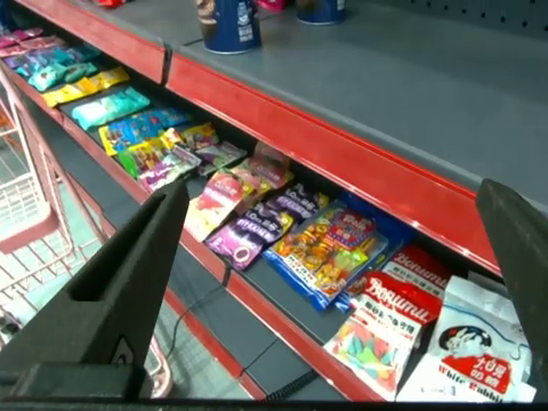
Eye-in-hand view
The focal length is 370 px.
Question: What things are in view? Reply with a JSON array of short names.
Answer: ["shelves", "bags of candy and snacks", "blue cans", "shopping cart", "gripper fingers"]

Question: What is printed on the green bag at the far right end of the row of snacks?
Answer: The bag at the far right end of the row is white, not green, and it says White Rabbit.

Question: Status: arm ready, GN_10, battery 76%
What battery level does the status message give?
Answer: 76%

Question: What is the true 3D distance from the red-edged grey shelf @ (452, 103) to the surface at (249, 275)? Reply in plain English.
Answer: The actual distance between the red-edged grey shelf @ (452, 103) and the surface at (249, 275) is close to 48.7cm.

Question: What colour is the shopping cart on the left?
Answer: Pale pink

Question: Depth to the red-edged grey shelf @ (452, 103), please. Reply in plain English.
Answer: Measured from the camera, the red-edged grey shelf @ (452, 103) is 31.5cm away.

